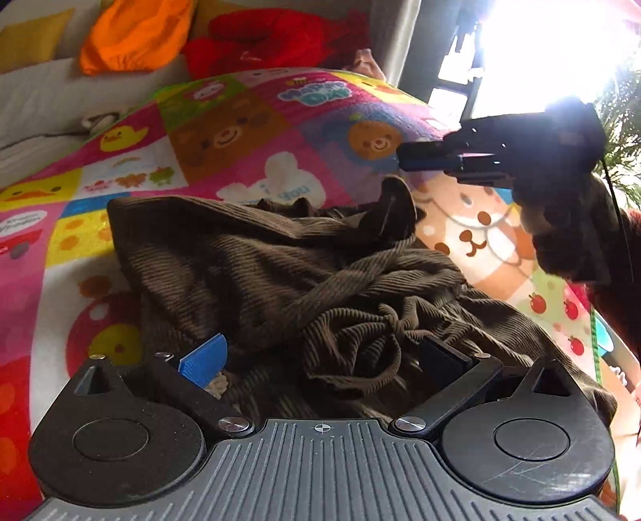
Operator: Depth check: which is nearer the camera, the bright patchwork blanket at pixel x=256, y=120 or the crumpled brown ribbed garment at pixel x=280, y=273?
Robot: The crumpled brown ribbed garment.
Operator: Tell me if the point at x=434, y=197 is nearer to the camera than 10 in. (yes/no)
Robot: No.
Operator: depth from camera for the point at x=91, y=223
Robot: About 9.5 in.
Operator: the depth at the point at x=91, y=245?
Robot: About 8.5 in.
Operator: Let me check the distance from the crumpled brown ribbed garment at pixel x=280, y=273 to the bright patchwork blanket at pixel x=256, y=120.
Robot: About 15.2 in.
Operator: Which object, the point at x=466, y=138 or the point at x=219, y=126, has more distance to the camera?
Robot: The point at x=219, y=126.
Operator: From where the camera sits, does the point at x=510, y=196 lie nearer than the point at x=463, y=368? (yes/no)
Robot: No.
